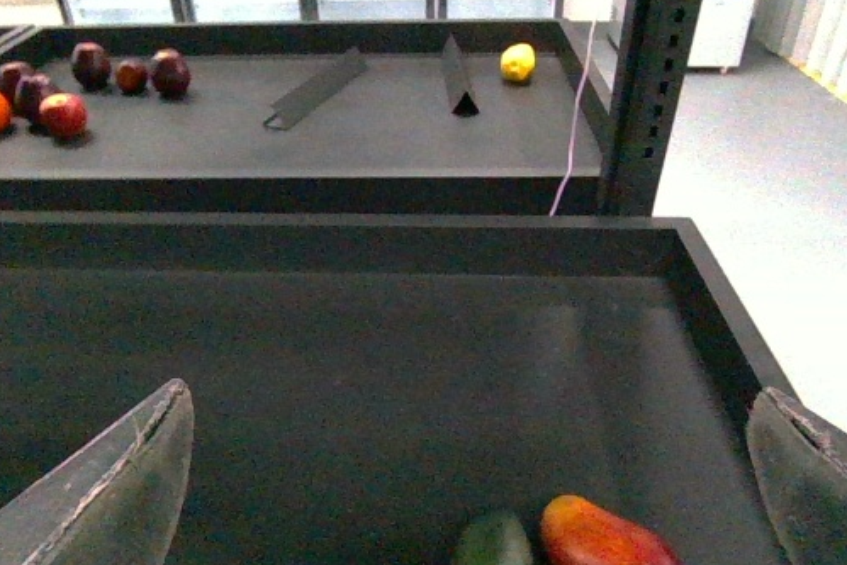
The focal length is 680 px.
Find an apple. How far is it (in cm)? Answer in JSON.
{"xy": [65, 109], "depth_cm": 116.9}
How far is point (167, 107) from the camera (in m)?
1.290
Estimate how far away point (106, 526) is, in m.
0.075
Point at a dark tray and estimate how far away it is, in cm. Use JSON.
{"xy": [401, 377], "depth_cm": 68.9}
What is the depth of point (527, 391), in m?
0.672
